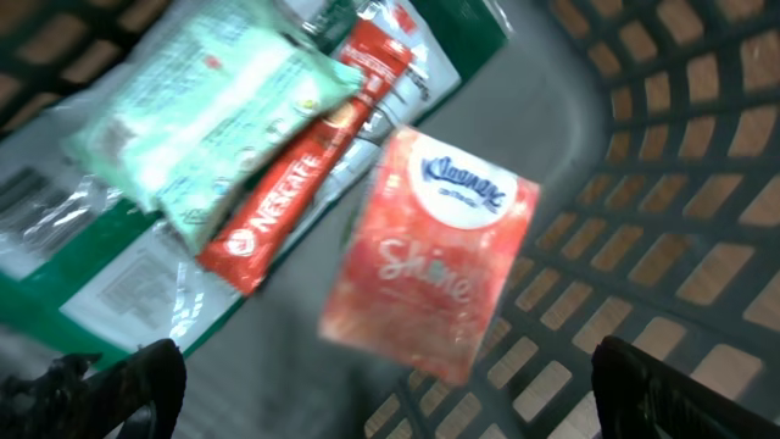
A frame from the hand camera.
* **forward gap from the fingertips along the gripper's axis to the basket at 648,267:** 2.5 in
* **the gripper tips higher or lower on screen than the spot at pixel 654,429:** higher
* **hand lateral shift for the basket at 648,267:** 4.1 in right
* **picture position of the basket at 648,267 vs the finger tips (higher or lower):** higher
